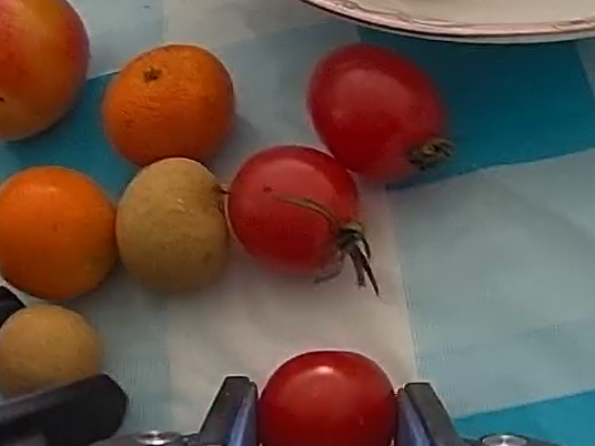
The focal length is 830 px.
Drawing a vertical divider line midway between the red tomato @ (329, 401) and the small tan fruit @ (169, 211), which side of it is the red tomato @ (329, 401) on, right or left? Right.
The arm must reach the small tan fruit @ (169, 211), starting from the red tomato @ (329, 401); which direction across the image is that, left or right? Left.
